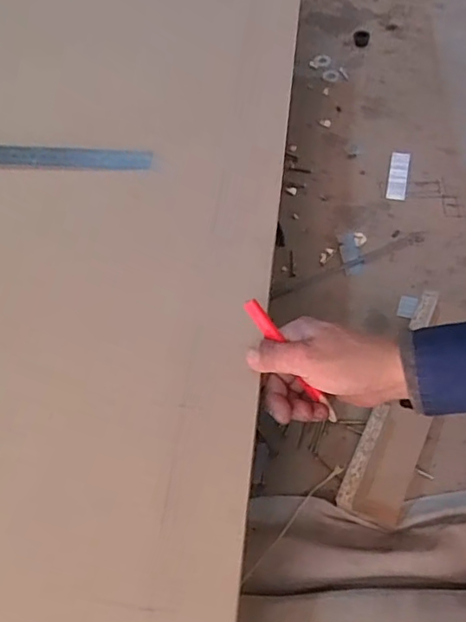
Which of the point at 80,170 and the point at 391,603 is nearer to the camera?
the point at 391,603

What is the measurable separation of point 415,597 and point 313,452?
211mm

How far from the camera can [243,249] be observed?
0.571 metres

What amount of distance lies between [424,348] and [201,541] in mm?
219

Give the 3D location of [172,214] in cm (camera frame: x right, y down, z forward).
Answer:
(-5.3, -9.5, 61.5)

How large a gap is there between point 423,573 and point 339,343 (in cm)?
26.2

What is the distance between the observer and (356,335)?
0.428 m

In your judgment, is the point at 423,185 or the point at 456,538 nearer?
the point at 456,538

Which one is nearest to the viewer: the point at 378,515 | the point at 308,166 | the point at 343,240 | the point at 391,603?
the point at 391,603

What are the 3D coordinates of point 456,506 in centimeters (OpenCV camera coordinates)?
(24.2, 21.2, 54.4)

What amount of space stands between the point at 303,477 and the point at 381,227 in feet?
1.294

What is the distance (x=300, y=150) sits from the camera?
0.938 metres

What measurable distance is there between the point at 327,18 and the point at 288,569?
1032 mm

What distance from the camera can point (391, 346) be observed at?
0.419 metres

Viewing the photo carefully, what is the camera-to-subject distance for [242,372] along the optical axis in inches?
17.91

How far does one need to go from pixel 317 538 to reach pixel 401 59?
870 millimetres

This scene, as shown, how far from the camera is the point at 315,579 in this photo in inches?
20.27

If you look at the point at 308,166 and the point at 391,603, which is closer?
the point at 391,603

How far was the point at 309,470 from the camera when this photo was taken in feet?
2.052

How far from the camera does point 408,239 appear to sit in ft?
2.601

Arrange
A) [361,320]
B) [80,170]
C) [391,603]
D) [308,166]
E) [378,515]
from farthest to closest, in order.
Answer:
[308,166], [361,320], [80,170], [378,515], [391,603]

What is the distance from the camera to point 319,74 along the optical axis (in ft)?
3.443

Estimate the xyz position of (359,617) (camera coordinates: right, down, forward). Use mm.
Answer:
(116, 280, 462)
